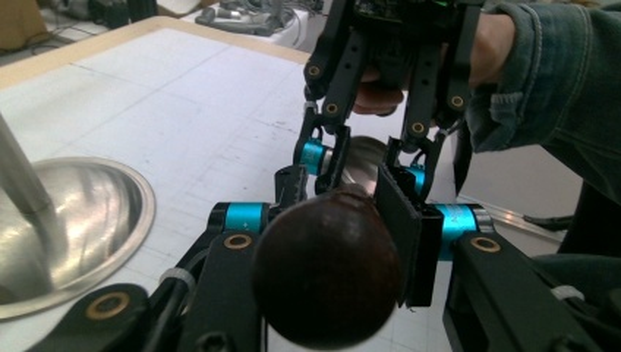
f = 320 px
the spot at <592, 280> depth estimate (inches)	13.2
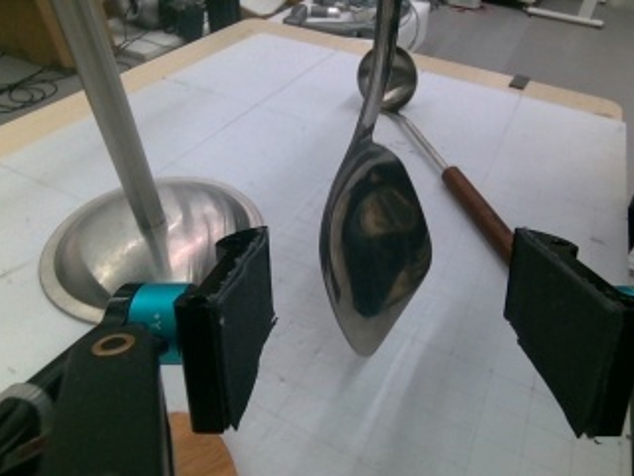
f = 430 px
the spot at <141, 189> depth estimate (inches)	11.0
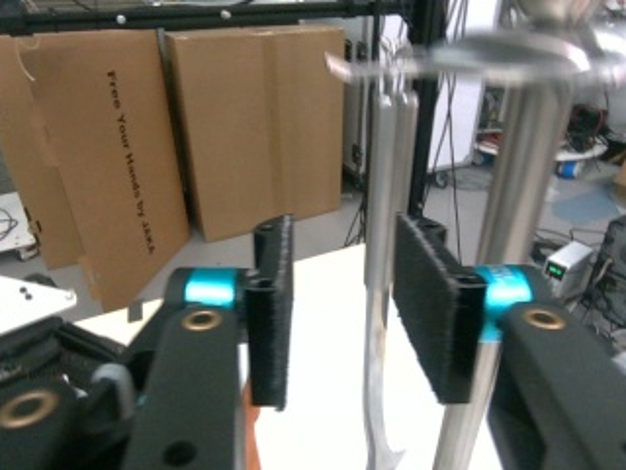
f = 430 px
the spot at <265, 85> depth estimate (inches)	69.1
